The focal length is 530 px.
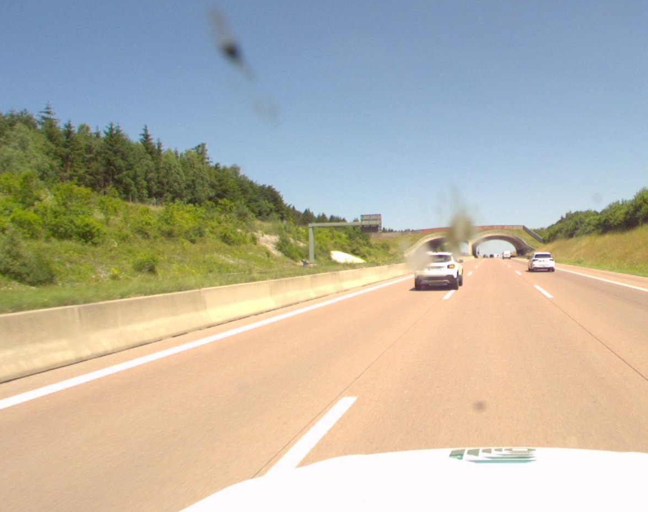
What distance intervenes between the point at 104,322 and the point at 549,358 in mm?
7202

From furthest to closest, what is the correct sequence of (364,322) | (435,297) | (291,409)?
1. (435,297)
2. (364,322)
3. (291,409)

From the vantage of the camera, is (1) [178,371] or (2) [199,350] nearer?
(1) [178,371]

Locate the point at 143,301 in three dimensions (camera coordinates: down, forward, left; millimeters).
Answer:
(798, 11104, 3004)

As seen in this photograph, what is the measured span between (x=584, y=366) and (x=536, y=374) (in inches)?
30.2

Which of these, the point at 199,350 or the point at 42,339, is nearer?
the point at 42,339

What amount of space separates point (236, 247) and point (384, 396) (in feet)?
244

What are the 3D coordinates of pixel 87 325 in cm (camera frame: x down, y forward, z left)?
(107, 982, 342)

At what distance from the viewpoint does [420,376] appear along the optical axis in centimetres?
651

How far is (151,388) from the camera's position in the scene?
7.09 m

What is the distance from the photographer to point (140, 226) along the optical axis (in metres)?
62.0

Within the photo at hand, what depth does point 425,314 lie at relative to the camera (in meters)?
12.9

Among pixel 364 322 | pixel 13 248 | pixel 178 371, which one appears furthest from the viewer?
pixel 13 248

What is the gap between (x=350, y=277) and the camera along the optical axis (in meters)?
24.4

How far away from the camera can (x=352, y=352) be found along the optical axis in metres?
8.47

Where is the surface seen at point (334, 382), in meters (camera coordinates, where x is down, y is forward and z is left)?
(1.47, 6.54, -0.20)

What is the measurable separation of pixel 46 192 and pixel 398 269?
129 feet

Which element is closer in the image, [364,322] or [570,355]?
[570,355]

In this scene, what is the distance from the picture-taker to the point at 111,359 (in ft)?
30.5

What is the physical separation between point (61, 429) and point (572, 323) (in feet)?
27.9

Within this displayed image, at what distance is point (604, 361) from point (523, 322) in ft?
13.9

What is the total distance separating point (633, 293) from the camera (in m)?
15.8

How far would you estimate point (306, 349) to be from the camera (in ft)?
30.0
